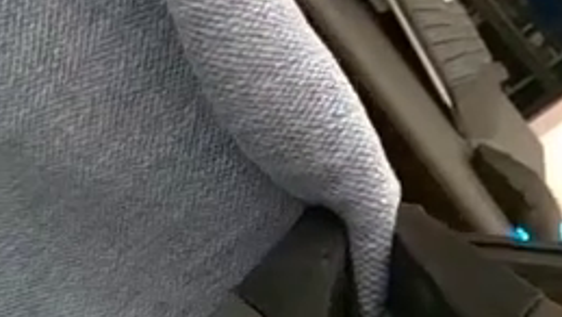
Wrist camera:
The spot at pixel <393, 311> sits 9.6 cm from the camera.
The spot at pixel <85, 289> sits 11.7 cm from the camera.
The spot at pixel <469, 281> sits 7.7 cm from the camera.
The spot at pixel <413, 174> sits 56.5 cm from the camera.
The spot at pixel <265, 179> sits 10.6 cm from the camera.
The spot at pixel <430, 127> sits 59.2 cm from the camera.
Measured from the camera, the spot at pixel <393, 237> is 9.4 cm away.
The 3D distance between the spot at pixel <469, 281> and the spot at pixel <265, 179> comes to 3.8 cm.
